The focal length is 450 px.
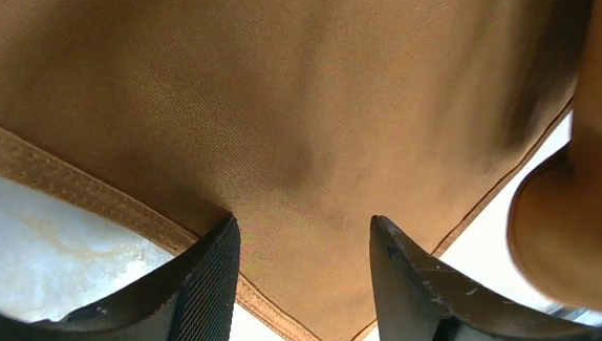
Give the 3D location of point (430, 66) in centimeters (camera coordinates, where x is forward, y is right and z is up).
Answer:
(17.0, 4.9, 3.9)

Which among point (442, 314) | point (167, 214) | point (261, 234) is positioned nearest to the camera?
point (442, 314)

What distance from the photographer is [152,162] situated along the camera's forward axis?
120 millimetres

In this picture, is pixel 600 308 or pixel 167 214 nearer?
pixel 167 214

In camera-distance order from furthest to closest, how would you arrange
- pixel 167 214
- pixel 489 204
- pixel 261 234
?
pixel 489 204 > pixel 261 234 > pixel 167 214

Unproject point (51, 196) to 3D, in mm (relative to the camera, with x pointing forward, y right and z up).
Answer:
(111, -61, -6)

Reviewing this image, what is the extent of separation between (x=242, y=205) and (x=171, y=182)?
0.094ft

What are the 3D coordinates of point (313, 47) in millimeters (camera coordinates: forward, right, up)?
(133, 4, 36)

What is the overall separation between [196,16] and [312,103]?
48 millimetres

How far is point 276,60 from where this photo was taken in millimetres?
128

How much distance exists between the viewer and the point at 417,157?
19.7 centimetres

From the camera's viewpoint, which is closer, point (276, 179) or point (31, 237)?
point (31, 237)

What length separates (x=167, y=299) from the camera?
80 mm

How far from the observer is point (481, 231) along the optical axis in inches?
10.81

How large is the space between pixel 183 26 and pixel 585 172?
148mm

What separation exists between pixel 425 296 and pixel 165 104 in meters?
0.076

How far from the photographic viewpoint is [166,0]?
10.2cm

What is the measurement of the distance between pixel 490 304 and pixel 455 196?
15.8 centimetres

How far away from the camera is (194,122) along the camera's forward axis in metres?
0.122

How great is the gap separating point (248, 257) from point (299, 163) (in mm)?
40

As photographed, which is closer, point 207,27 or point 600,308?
point 207,27

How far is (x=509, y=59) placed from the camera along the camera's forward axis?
194mm

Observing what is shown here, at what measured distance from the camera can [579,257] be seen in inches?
6.56
